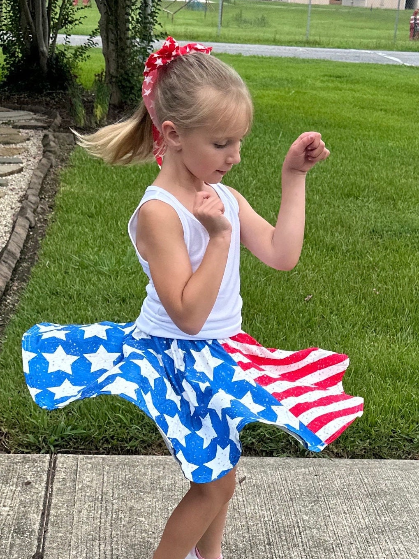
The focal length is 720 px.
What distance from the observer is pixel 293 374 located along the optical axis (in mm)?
2041

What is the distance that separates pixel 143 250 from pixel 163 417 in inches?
17.1

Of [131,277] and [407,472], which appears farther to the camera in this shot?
[131,277]

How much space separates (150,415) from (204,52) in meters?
1.01

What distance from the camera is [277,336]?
11.1 ft

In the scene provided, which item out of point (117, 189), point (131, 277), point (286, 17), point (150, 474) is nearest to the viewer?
point (150, 474)

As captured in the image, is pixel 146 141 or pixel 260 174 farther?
pixel 260 174

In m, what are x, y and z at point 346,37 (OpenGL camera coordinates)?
(4.95, 8.72, -25.95)

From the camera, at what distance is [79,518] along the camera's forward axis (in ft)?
7.37

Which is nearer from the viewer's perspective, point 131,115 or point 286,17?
point 131,115

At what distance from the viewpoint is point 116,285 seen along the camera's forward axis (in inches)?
152

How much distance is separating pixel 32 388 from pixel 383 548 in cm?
116

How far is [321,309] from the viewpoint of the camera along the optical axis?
3.69 meters

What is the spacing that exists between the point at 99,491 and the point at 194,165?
3.83 ft

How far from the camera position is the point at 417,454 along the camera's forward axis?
2.68 metres

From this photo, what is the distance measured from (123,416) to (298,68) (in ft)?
42.3

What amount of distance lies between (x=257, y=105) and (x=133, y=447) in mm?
7052

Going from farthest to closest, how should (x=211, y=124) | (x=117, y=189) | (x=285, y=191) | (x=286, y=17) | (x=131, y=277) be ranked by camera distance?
1. (x=286, y=17)
2. (x=117, y=189)
3. (x=131, y=277)
4. (x=285, y=191)
5. (x=211, y=124)

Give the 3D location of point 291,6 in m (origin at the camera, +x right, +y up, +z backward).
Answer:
(3.98, 13.21, -34.88)

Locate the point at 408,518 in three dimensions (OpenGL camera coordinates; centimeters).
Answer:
(64, -76, -230)

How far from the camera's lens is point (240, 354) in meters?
1.96

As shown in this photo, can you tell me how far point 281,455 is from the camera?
2648 mm

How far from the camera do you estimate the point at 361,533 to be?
224 cm
